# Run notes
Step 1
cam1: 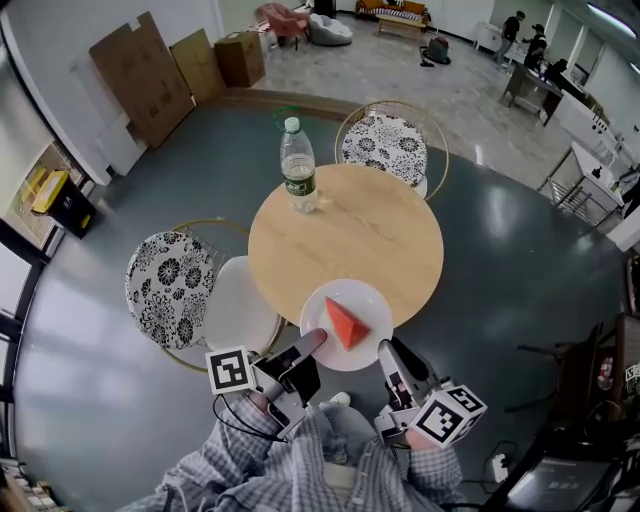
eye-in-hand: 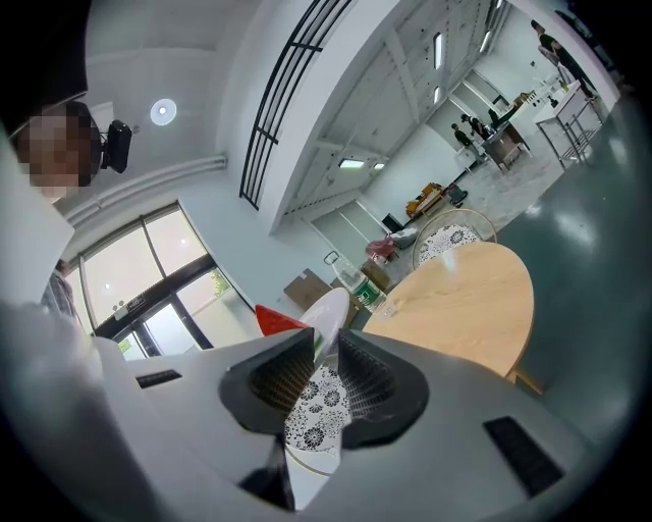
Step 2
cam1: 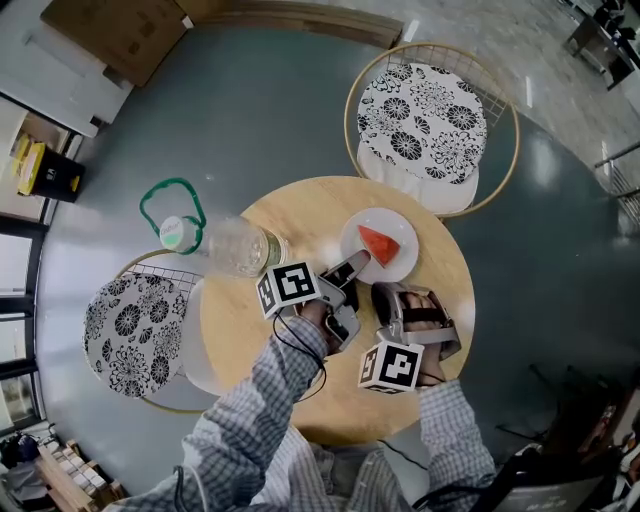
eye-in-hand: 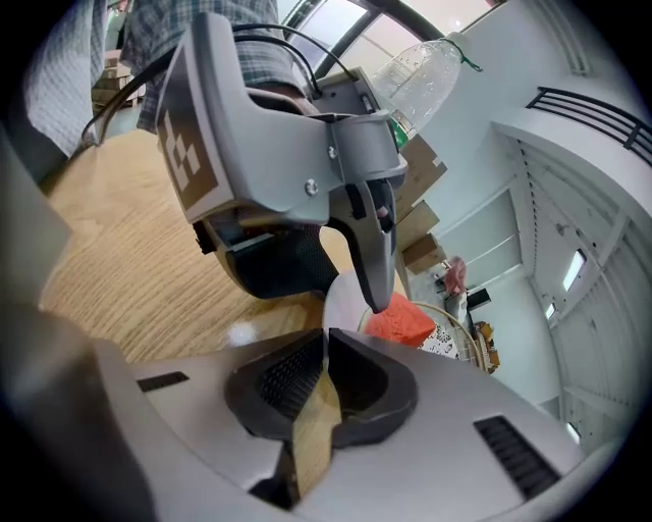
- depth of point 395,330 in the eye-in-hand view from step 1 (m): 0.42
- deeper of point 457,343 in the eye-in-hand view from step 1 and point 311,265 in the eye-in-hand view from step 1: point 311,265 in the eye-in-hand view from step 1
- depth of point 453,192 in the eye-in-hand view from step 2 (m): 1.91
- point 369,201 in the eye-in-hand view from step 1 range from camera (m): 6.11
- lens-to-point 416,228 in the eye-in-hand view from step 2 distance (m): 2.47
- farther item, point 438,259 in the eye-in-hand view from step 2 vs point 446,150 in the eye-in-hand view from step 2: point 438,259 in the eye-in-hand view from step 2
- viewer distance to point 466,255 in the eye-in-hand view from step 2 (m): 2.97
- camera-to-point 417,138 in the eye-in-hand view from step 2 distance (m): 1.42
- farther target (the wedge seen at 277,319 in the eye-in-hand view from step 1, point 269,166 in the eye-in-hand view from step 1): point 269,166 in the eye-in-hand view from step 1
